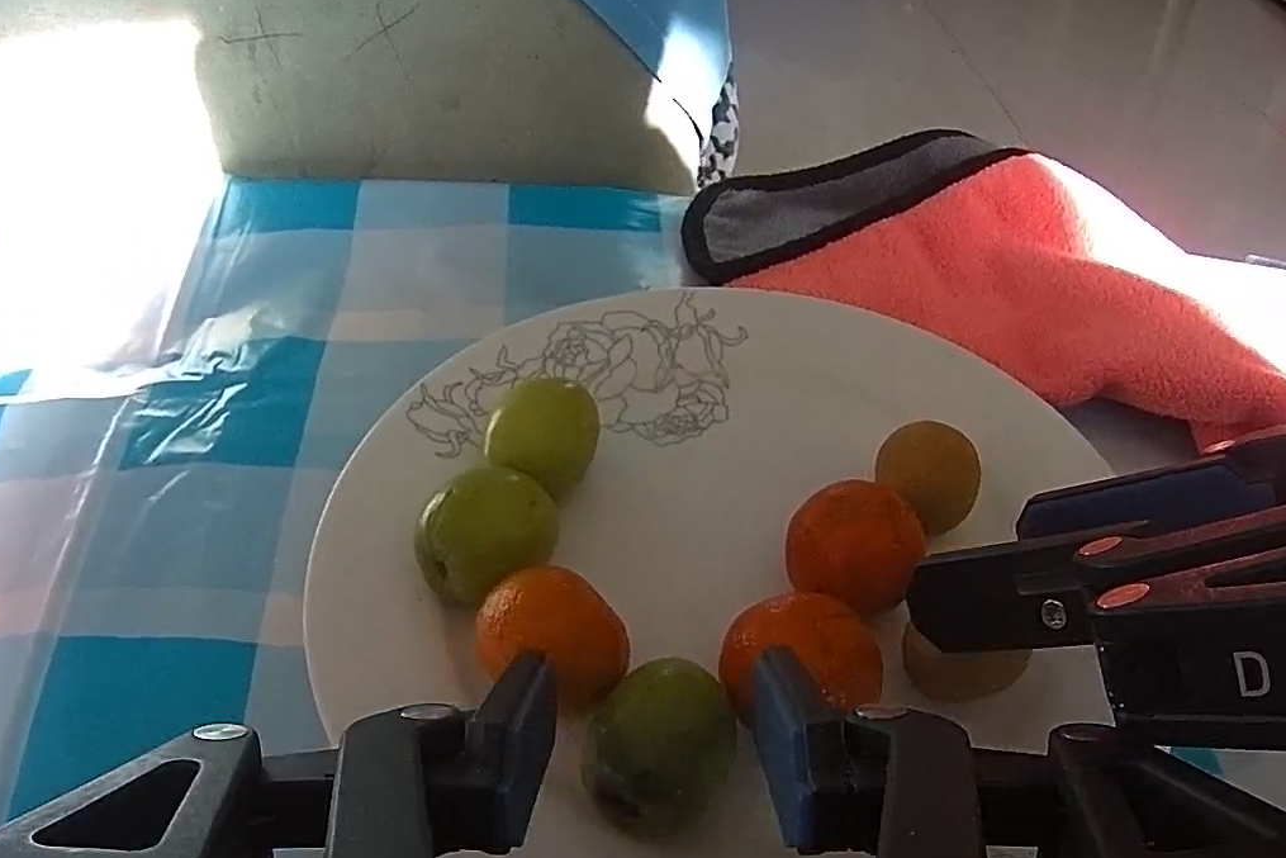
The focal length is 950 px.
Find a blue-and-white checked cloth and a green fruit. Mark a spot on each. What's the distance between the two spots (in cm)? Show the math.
Blue-and-white checked cloth: pixel (48, 572), depth: about 21.2 cm
Green fruit: pixel (492, 520), depth: about 19.9 cm
Gap in the image plane: about 12.8 cm
Depth gap = 21.2 - 19.9 = 1.3 cm
Distance = sqrt(gap in the image plane^2 + depth gap^2) = sqrt(12.8^2 + 1.3^2) = 12.9 cm
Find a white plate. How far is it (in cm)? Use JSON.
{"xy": [738, 399], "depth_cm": 26.6}
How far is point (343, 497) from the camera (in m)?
0.221
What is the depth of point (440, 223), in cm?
32.8
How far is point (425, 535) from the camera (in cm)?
19.9
